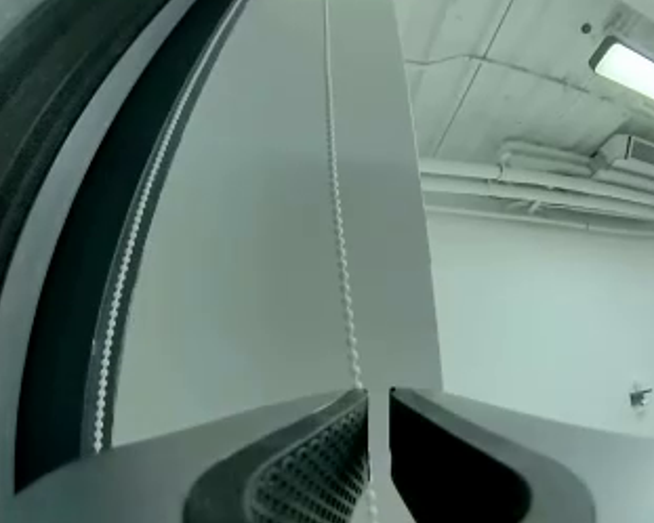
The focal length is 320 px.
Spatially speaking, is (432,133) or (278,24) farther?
(432,133)

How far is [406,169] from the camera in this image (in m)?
0.288

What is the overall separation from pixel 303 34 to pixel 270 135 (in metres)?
0.192

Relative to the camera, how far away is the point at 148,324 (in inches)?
8.99

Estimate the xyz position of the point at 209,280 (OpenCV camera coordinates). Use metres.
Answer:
(-0.090, 0.015, 0.243)

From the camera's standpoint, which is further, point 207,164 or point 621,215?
point 621,215

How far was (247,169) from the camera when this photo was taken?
11.03 inches

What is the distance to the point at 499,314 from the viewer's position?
5.983ft

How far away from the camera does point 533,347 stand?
1742 millimetres

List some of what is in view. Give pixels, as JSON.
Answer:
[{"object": "bead chain", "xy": [339, 227]}]

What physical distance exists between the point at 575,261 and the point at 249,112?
2.550 meters

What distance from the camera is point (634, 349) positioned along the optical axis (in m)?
1.687

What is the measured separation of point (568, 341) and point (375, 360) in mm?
2244

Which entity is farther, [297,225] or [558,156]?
[558,156]

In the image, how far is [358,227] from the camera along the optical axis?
264mm

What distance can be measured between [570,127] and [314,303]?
2297 mm

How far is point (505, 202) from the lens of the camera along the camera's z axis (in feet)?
6.646

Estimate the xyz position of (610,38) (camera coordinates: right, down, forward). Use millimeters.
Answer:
(1208, -983, 849)
